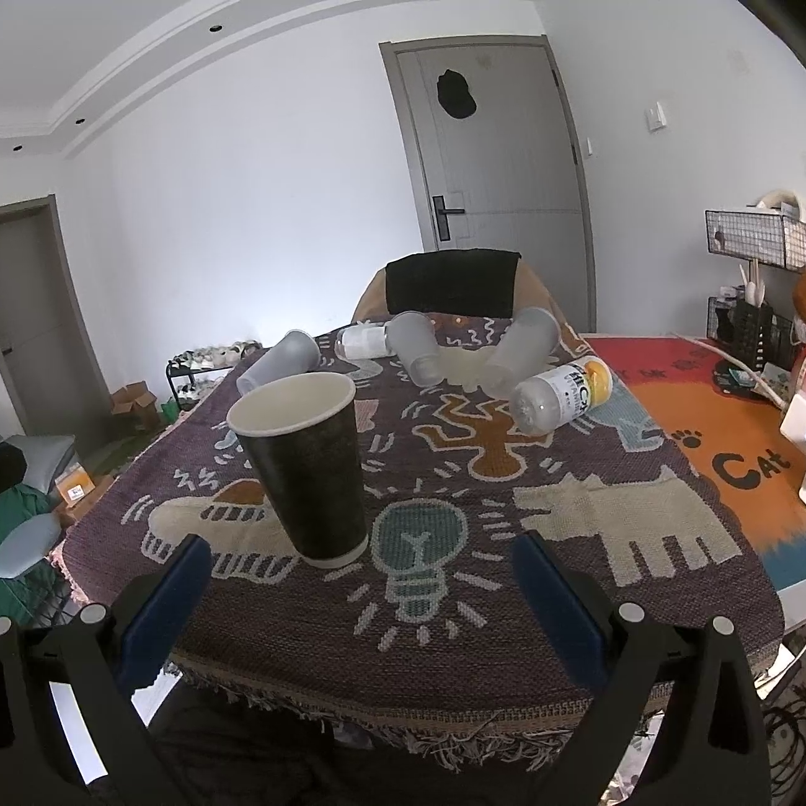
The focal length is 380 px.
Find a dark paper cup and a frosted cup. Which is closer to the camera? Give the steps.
Dark paper cup: pixel (296, 426), depth ≈ 21.4 cm
Frosted cup: pixel (296, 354), depth ≈ 67.4 cm
Depths: 21.4 < 67.4
Answer: dark paper cup
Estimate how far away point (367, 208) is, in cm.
171.8
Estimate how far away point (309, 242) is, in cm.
186.7
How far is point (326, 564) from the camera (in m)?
0.285
